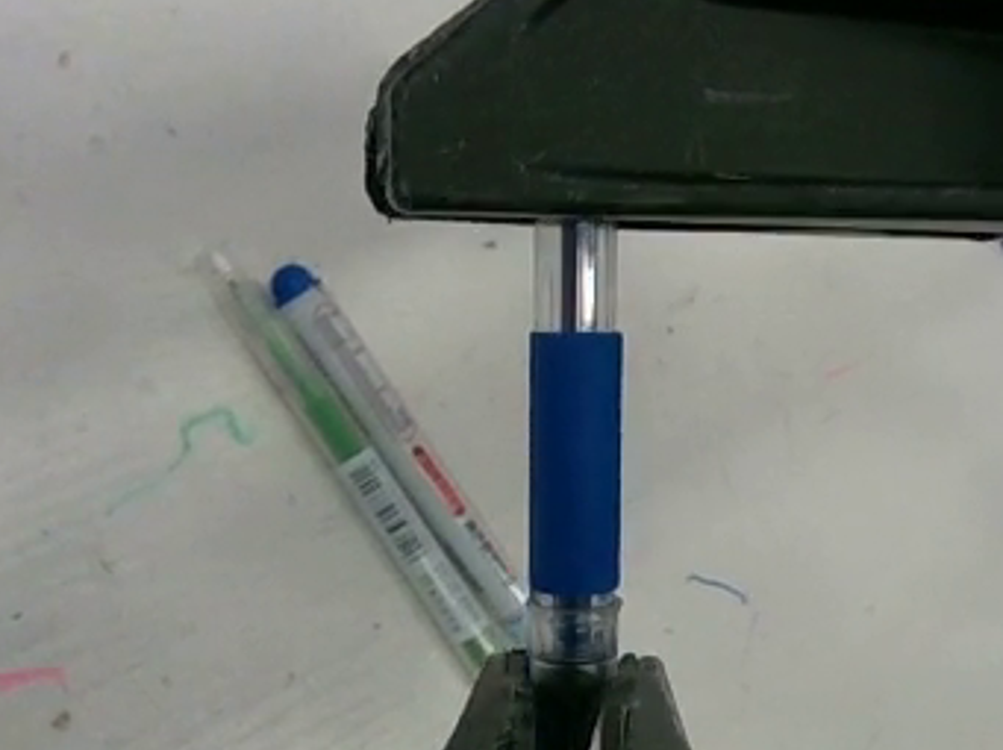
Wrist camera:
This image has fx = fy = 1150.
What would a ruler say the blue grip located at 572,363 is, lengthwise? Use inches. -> about 1.1 inches
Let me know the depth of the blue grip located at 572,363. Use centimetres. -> about 12.0 centimetres
